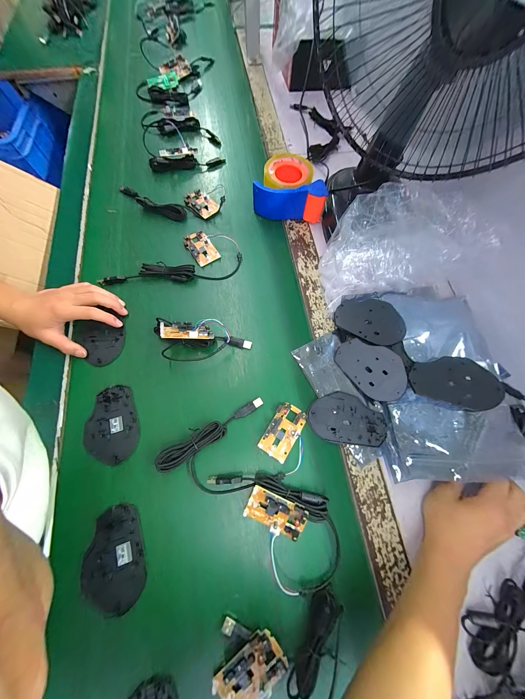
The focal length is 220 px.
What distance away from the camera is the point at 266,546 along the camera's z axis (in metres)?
0.291

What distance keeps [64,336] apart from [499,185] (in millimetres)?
690

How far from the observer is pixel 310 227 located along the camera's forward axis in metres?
0.478

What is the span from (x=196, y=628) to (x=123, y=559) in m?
0.121

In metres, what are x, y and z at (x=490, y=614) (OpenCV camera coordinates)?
(0.280, 0.326, 0.272)

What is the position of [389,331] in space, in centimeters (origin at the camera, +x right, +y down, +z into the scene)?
(20.7, -3.0, 36.1)

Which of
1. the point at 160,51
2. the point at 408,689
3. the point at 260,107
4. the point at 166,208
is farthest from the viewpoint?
the point at 160,51

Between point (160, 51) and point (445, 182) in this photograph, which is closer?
point (445, 182)

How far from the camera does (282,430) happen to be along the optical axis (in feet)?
1.100

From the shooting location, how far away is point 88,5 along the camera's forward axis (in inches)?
35.35

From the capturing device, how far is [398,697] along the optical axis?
18.7 cm

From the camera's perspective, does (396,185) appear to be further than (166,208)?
No

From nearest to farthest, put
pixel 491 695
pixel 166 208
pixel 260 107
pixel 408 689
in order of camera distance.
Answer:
pixel 408 689, pixel 491 695, pixel 166 208, pixel 260 107

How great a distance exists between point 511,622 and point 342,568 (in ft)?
0.641

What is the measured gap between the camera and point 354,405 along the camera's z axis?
0.339 meters

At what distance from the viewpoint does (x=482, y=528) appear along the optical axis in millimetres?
257

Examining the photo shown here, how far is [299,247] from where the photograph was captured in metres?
0.451

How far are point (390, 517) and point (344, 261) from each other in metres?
0.365

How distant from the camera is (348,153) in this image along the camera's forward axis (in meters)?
0.565

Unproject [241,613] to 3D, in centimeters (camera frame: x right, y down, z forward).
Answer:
(-2.6, 32.0, 26.8)

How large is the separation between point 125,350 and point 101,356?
0.119 ft

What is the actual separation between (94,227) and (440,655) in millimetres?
801

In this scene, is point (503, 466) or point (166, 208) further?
point (166, 208)
